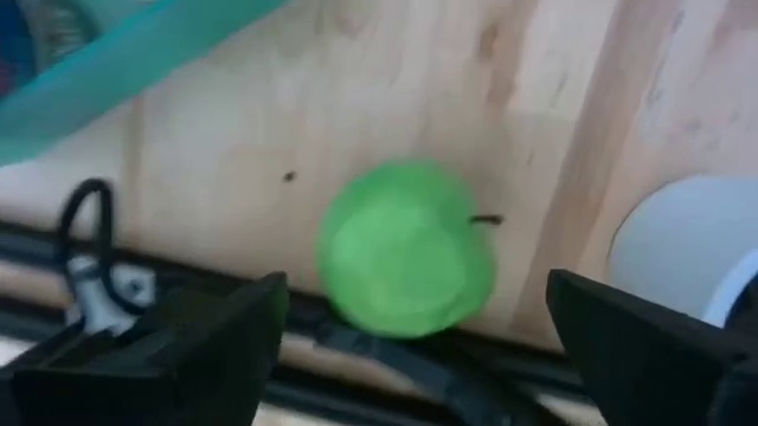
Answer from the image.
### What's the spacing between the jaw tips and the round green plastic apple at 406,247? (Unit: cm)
3.9 cm.

